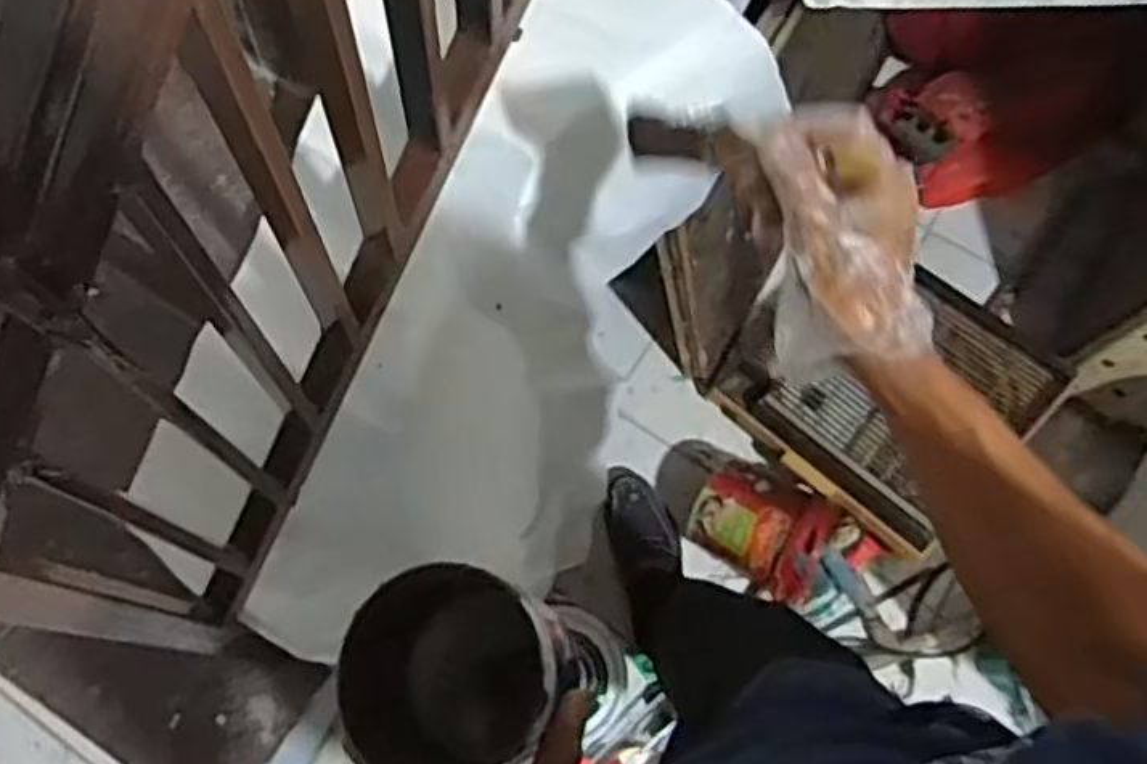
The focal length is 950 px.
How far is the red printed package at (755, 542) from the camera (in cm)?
140.8
